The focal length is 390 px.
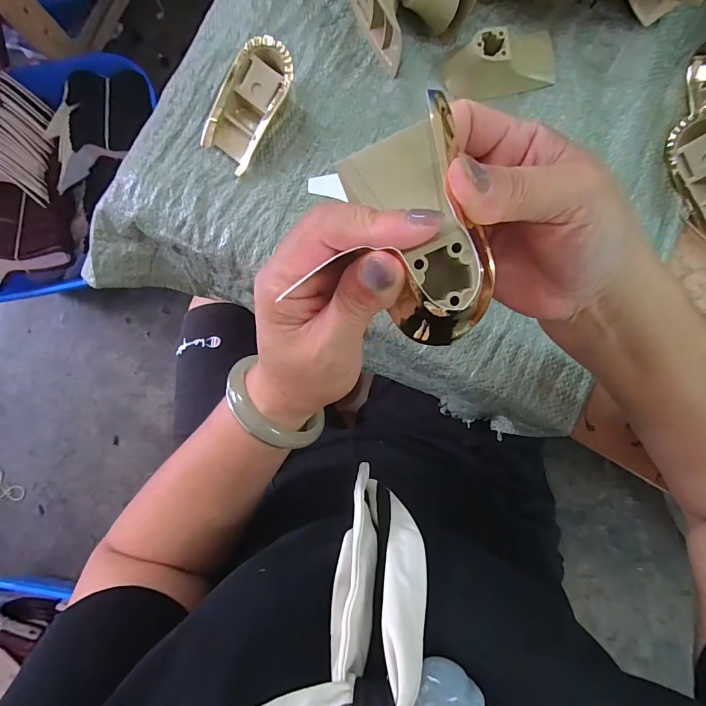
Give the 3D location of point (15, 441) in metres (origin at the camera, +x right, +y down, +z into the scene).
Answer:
(-0.904, 0.236, 1.026)

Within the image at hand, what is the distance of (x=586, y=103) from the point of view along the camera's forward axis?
0.999 feet

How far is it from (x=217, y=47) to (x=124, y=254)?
0.192 meters

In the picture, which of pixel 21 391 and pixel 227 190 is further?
pixel 21 391

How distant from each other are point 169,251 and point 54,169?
81.6cm

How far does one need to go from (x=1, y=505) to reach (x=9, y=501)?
0.020 meters

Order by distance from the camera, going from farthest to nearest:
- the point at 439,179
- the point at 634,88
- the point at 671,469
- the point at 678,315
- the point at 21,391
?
1. the point at 21,391
2. the point at 634,88
3. the point at 671,469
4. the point at 678,315
5. the point at 439,179

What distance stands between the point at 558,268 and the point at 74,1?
131.7cm

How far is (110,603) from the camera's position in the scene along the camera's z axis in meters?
0.229

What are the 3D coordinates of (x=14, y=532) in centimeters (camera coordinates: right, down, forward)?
(-93.2, 49.5, 105.1)

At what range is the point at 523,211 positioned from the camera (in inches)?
6.22

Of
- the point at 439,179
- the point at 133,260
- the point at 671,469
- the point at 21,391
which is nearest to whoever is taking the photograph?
the point at 439,179

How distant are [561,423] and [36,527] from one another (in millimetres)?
1354

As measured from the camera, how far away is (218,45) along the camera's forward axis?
317 mm

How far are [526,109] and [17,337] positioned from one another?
4.231ft

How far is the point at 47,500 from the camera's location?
1048 millimetres

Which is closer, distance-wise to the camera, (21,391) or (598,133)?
(598,133)

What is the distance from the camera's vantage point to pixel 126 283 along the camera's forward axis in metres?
0.378

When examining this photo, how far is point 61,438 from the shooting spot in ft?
3.352

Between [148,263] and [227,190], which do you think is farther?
[148,263]

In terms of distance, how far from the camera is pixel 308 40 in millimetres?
314

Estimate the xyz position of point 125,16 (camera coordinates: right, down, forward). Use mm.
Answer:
(-619, -918, 1057)

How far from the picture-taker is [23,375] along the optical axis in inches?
40.94
